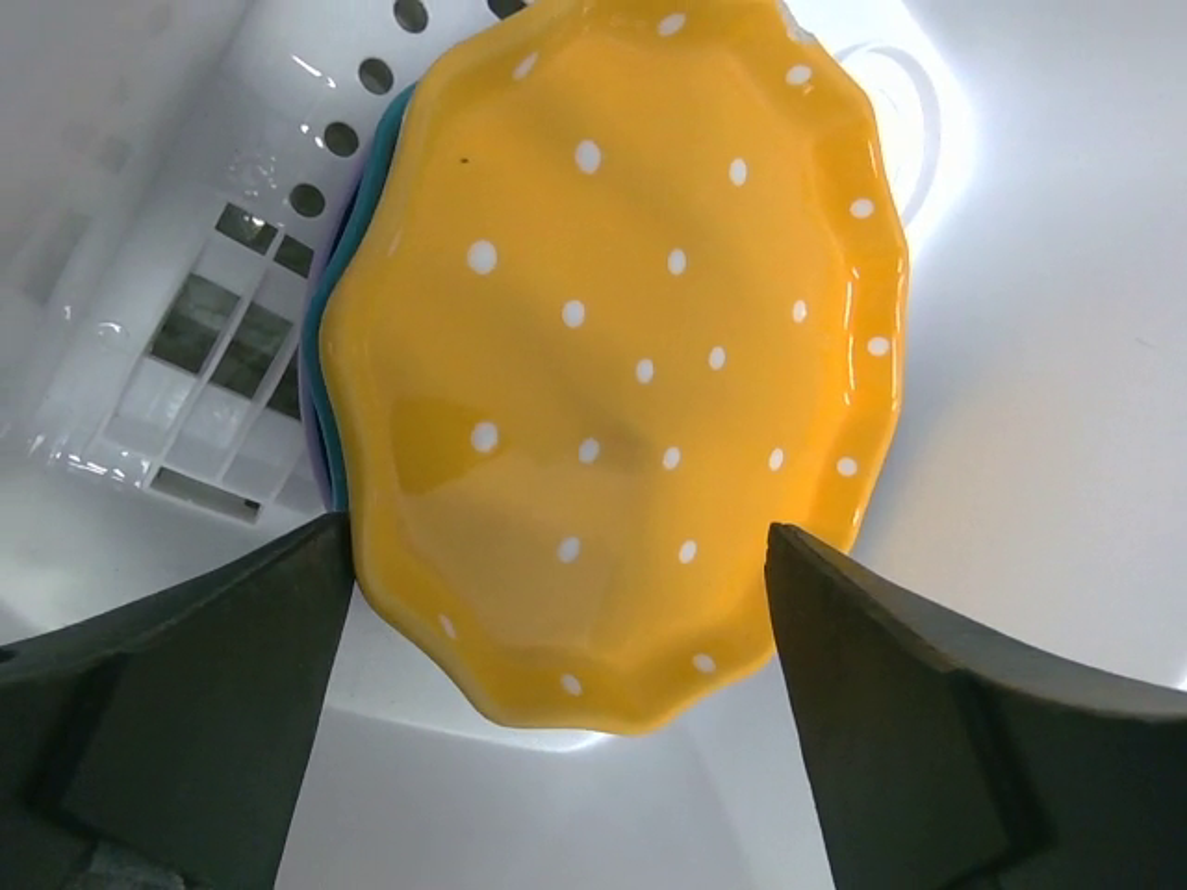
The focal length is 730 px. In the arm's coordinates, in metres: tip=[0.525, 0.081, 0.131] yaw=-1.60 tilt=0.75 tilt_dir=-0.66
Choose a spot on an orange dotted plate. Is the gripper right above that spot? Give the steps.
Orange dotted plate: at (612, 334)
Going straight down, the gripper lands at: (500, 485)
Offset right in the image ≈ 0.034 m
Offset up in the image ≈ 0.034 m
Image right, in the arm's axes = (cos(yaw), sin(yaw)) = (cos(-1.60), sin(-1.60)) = (-0.029, -1.000)
Image up, in the arm's axes = (-sin(yaw), cos(yaw)) = (1.000, -0.029)
Move = offset right × image right + offset up × image up = 0.034 × (-0.029, -1.000) + 0.034 × (1.000, -0.029) = (0.033, -0.035) m
Target = tip + move = (0.525, 0.081) + (0.033, -0.035) = (0.558, 0.046) m
Length of the move = √(0.033² + (-0.035)²) = 0.048 m
Lined up (within 0.02 m)? 0.048 ≥ 0.02, so no
